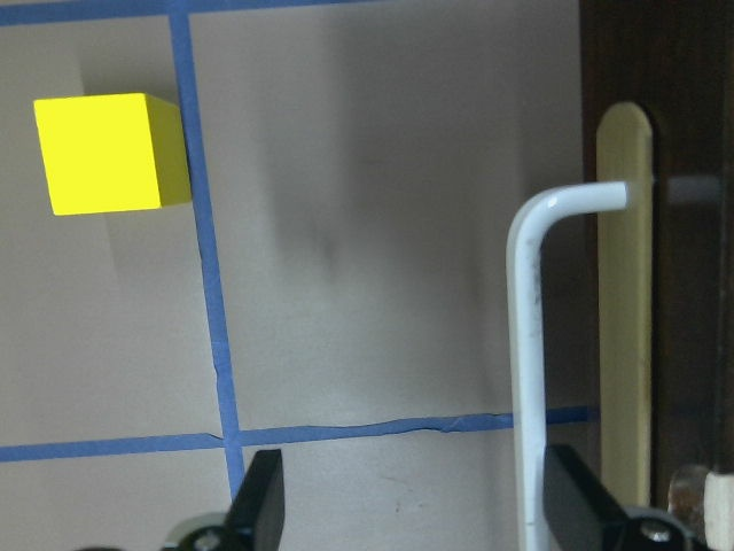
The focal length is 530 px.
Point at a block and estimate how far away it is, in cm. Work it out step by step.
Pixel: (112, 149)
Endpoints: (42, 157), (184, 148)
Span in the image = sqrt((184 - 42)^2 + (157 - 148)^2) = 142 px
Real span ≈ 6.6 cm
Depth = focal length * real span / span in the image = 530 * 6.6 / 142 = 24.6 cm
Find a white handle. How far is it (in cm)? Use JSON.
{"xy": [552, 206], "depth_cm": 14.5}
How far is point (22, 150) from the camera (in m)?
0.286
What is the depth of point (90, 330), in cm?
30.4
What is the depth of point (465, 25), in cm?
28.1
